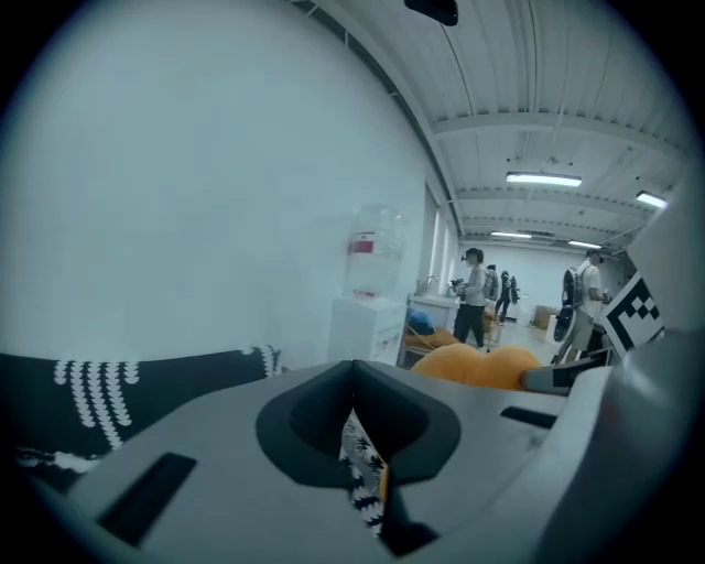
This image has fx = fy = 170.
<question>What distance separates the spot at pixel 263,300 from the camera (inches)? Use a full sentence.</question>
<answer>The distance between the lens and the spot at pixel 263,300 is 23.9 inches.</answer>
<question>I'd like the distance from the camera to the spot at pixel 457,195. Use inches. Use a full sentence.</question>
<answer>The spot at pixel 457,195 appears at a camera distance of 123.4 inches.</answer>
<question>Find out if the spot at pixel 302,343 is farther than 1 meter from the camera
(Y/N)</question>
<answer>N.</answer>
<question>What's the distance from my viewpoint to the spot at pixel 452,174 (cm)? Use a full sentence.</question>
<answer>In camera coordinates, the spot at pixel 452,174 has a depth of 258.5 centimeters.</answer>
